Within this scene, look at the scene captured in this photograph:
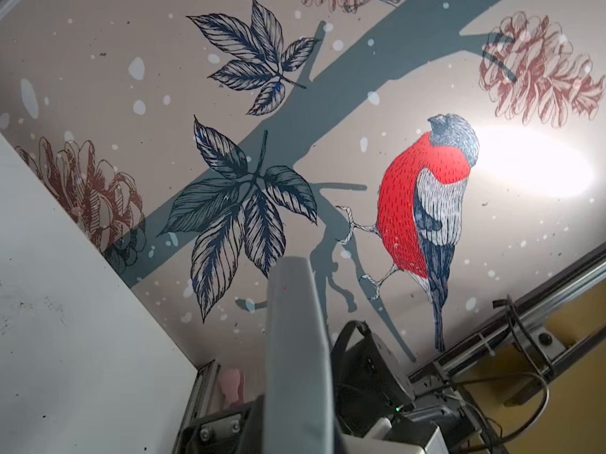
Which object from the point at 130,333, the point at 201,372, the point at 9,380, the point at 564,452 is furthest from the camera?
the point at 564,452

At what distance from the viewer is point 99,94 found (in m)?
0.611

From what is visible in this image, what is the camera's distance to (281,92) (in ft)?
2.023

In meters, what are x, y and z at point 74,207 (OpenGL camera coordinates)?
(-0.436, 0.036, -0.667)

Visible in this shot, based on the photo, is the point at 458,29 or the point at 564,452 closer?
the point at 458,29

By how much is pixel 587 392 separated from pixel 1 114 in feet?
4.366

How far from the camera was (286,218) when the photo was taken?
0.680 metres

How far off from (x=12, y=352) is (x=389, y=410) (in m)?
0.410

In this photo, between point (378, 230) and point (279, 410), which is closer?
point (279, 410)

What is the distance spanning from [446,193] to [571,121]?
245mm

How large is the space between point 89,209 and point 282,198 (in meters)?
0.368

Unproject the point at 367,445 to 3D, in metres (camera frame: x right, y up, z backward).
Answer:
(0.036, -0.114, -0.211)

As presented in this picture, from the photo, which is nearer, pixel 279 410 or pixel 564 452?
pixel 279 410

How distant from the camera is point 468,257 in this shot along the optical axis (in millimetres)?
727

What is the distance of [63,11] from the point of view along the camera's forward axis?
22.72 inches

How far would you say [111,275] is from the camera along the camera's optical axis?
62.0 centimetres

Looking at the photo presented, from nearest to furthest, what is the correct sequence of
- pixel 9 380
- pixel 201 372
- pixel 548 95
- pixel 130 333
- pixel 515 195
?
pixel 9 380, pixel 130 333, pixel 548 95, pixel 515 195, pixel 201 372

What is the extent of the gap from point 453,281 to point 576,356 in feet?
0.697

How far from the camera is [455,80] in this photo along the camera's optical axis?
62.1 centimetres

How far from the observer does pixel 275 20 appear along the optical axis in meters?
0.587

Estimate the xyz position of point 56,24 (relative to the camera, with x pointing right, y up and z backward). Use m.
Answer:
(-0.423, 0.326, -0.581)

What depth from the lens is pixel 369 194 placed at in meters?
0.672

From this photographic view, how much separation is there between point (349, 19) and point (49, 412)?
0.659 m
